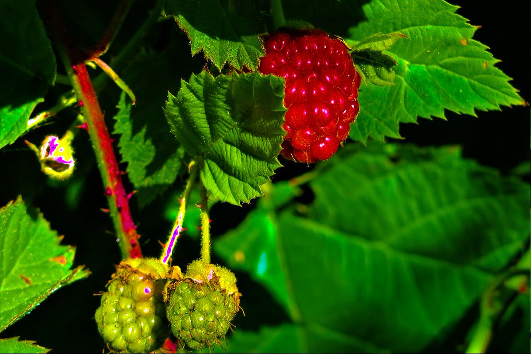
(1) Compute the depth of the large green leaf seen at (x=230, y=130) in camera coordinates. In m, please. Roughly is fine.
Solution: Around 0.14 m.
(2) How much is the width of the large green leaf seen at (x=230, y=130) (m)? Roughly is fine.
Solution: Around 0.02 m.
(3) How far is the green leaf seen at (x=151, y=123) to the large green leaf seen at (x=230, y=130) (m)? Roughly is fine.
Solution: Around 0.02 m.
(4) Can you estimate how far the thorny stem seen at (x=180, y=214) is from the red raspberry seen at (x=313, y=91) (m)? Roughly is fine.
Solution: Around 0.03 m.
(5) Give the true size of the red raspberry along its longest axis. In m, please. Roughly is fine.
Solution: Around 0.02 m.
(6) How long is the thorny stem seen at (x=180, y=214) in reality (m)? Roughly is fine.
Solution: Around 0.02 m.
